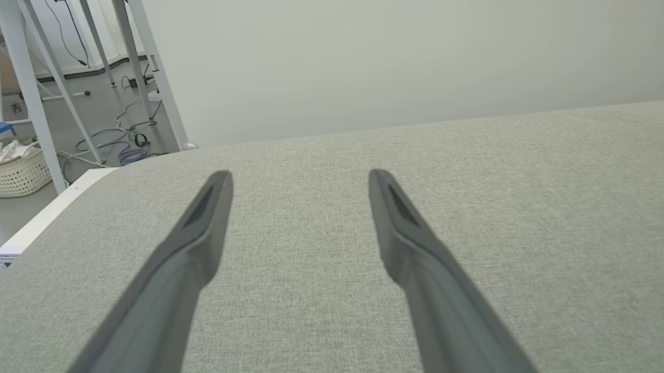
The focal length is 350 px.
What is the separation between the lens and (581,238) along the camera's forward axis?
285 millimetres

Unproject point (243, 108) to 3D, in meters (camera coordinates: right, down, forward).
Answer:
(-0.192, -0.172, 0.731)

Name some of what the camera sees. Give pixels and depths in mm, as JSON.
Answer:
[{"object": "wicker basket", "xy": [5, 169], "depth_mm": 1060}]

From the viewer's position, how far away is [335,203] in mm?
344

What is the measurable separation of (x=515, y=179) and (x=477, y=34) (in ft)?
1.284

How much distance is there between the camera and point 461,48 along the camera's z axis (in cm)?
64.2

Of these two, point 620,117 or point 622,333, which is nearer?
point 622,333

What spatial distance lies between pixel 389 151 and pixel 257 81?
391 mm

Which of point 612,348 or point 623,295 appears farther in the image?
point 623,295

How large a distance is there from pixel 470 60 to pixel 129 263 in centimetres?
64.4

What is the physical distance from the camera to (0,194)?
113.5 cm

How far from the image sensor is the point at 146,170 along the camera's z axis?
0.467m

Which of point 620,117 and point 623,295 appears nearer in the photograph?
point 623,295

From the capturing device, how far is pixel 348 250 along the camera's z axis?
294 mm

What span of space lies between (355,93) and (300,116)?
12.8 cm

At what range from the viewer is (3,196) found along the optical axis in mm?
1143

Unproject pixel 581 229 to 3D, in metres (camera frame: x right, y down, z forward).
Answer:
(0.193, 0.033, 0.293)

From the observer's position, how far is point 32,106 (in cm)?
89.8
